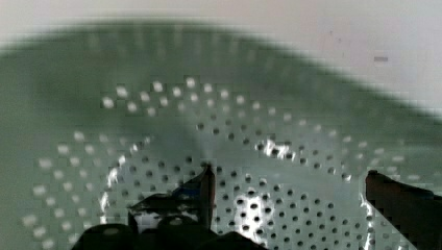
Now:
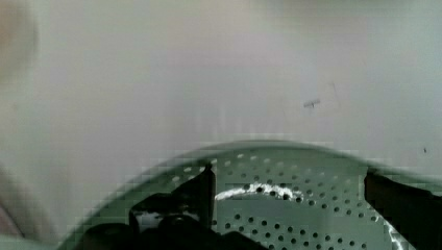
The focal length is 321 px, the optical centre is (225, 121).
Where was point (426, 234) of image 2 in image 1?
on the gripper
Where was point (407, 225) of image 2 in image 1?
on the gripper
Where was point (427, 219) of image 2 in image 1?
on the gripper
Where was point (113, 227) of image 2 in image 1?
on the gripper
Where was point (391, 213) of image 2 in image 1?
on the gripper
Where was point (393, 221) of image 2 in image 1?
on the gripper
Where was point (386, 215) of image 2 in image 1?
on the gripper
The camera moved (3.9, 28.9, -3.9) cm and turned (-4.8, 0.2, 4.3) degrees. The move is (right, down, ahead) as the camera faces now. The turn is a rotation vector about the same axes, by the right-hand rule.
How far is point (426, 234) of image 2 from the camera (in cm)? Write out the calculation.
Same point in image 1: it moves with the camera, so can't triangulate
Estimated depth: about 12.0 cm
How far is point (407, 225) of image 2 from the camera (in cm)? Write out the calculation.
Same point in image 1: it moves with the camera, so can't triangulate
Estimated depth: about 13.4 cm
